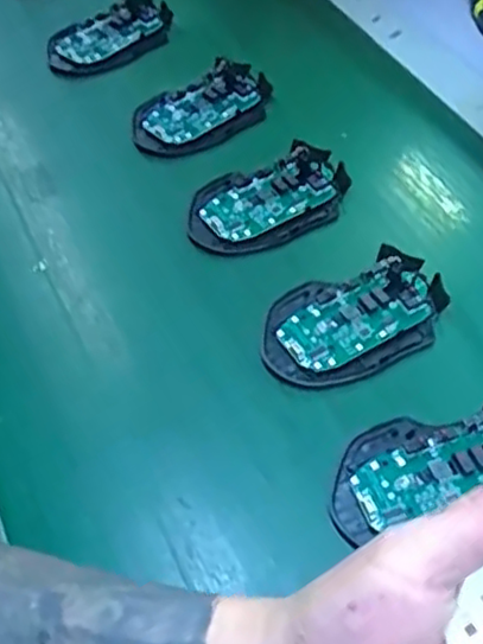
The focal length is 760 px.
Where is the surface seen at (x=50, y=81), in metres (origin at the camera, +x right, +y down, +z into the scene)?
(-0.157, -0.199, 0.639)

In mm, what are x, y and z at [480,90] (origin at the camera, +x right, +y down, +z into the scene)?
(190, -185, 596)

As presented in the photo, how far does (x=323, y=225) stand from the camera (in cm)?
50.5

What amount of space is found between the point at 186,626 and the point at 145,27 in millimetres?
540

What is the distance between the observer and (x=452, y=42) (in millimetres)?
645

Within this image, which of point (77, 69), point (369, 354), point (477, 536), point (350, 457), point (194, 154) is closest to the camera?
point (477, 536)

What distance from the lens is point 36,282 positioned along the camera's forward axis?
19.29 inches

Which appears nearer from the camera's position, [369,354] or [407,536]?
[407,536]

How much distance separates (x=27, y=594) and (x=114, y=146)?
356mm

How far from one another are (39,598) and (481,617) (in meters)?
0.156

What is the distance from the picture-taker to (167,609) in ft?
0.882

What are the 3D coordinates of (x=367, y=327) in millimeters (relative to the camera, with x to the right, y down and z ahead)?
(74, 3, 442)

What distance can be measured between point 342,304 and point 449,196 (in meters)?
0.134

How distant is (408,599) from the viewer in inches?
8.71

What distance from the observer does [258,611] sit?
0.255 m

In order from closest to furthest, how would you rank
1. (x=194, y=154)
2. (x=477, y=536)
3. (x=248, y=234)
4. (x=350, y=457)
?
(x=477, y=536) < (x=350, y=457) < (x=248, y=234) < (x=194, y=154)

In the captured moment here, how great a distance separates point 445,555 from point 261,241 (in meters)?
0.304

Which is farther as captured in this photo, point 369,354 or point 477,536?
point 369,354

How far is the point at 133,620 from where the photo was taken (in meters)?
0.268

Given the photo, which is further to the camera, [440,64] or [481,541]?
[440,64]

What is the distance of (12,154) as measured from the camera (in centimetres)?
56.0

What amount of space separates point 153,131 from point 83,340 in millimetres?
185

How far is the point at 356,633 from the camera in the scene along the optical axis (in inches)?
8.76
